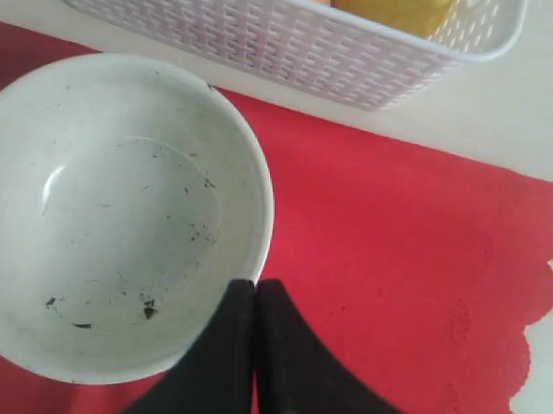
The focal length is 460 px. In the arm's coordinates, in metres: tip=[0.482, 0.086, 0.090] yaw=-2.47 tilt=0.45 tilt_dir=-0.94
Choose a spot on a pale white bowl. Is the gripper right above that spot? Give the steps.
Pale white bowl: at (115, 201)
Going straight down, the gripper lands at: (246, 274)
Offset right in the image ≈ -0.064 m
Offset up in the image ≈ 0.035 m
Image right, in the arm's axes = (cos(yaw), sin(yaw)) = (cos(-2.47), sin(-2.47)) = (-0.783, -0.622)
Image up, in the arm's axes = (-sin(yaw), cos(yaw)) = (0.622, -0.783)
Move = offset right × image right + offset up × image up = -0.064 × (-0.783, -0.622) + 0.035 × (0.622, -0.783) = (0.072, 0.012) m
New position = tip + move = (0.482, 0.086) + (0.072, 0.012) = (0.554, 0.098) m
Length of the move = √(0.072² + 0.012²) = 0.073 m
Lined up (within 0.02 m)? 0.073 ≥ 0.02, so no
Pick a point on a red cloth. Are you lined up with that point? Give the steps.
Red cloth: at (411, 252)
Going straight down, the gripper lands at: (246, 274)
Offset right in the image ≈ 0.081 m
Offset up in the image ≈ 0.012 m
Image right, in the arm's axes = (cos(yaw), sin(yaw)) = (cos(-2.47), sin(-2.47)) = (-0.783, -0.622)
Image up, in the arm's axes = (-sin(yaw), cos(yaw)) = (0.622, -0.783)
Move = offset right × image right + offset up × image up = 0.081 × (-0.783, -0.622) + 0.012 × (0.622, -0.783) = (-0.056, -0.060) m
New position = tip + move = (0.482, 0.086) + (-0.056, -0.060) = (0.426, 0.026) m
Length of the move = √((-0.056)² + (-0.060)²) = 0.082 m
Lined up (within 0.02 m)? 0.082 ≥ 0.02, so no
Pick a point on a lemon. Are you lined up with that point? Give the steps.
Lemon: at (409, 6)
Going straight down, the gripper lands at: (246, 274)
Offset right in the image ≈ 0.067 m
Offset up in the image ≈ 0.121 m
Image right, in the arm's axes = (cos(yaw), sin(yaw)) = (cos(-2.47), sin(-2.47)) = (-0.783, -0.622)
Image up, in the arm's axes = (-sin(yaw), cos(yaw)) = (0.622, -0.783)
Move = offset right × image right + offset up × image up = 0.067 × (-0.783, -0.622) + 0.121 × (0.622, -0.783) = (0.023, -0.136) m
New position = tip + move = (0.482, 0.086) + (0.023, -0.136) = (0.505, -0.050) m
Length of the move = √(0.023² + (-0.136)²) = 0.138 m
Lined up (within 0.02 m)? 0.138 ≥ 0.02, so no
